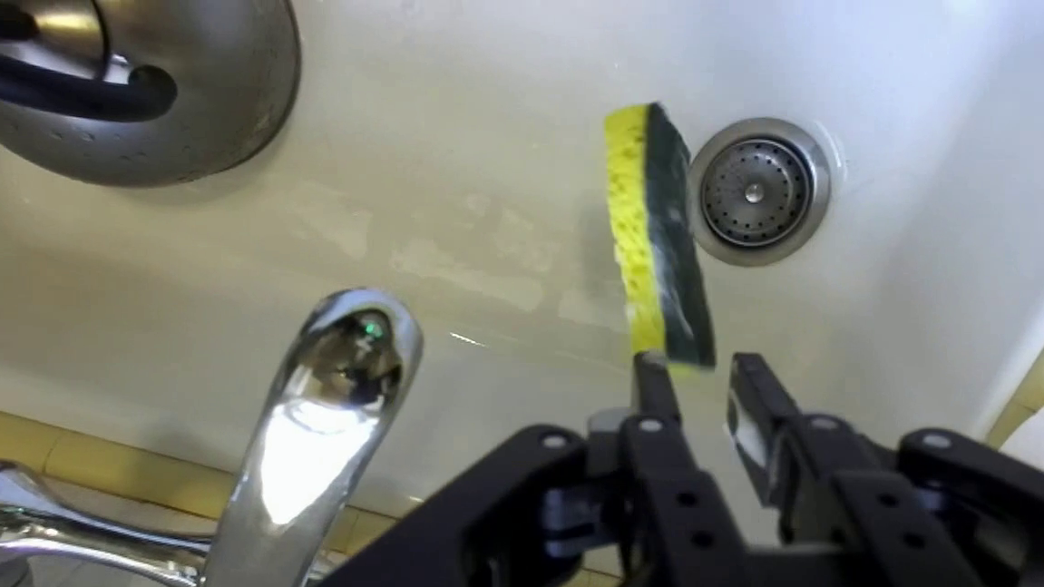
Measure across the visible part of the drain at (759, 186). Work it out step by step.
True size: about 11.0 cm
Endpoints: (759, 119), (759, 264)
Apparent size = 264 - 119 = 145 px
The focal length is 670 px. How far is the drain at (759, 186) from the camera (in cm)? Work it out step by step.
Distance from the camera = focal length * true size / apparent size = 670 * 11.0 / 145 = 50.8 cm
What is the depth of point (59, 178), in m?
0.491
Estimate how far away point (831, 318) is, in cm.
53.5
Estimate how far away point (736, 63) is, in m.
0.471
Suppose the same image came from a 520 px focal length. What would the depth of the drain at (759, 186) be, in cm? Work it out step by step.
Distance from the camera = focal length * true size / apparent size = 520 * 11.0 / 145 = 39.4 cm
